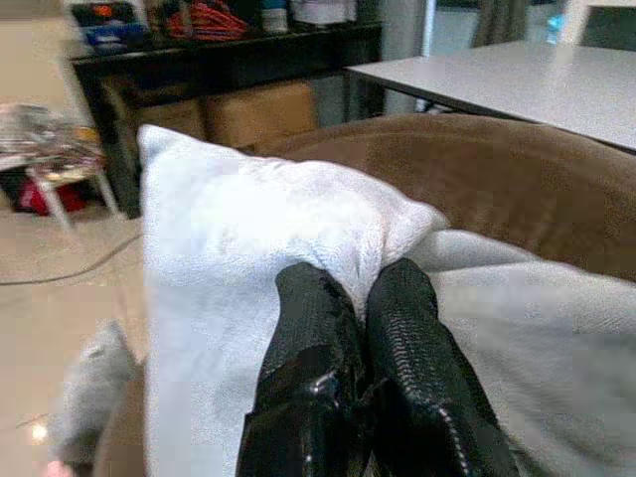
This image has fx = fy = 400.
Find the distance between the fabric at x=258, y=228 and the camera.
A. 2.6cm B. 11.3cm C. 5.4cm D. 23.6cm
B
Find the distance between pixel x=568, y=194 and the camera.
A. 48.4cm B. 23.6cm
A
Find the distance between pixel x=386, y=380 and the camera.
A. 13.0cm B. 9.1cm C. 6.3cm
C
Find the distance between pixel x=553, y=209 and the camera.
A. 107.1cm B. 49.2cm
B
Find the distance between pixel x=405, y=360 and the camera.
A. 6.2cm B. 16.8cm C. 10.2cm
A
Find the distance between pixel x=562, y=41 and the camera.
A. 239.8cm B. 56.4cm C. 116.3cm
C
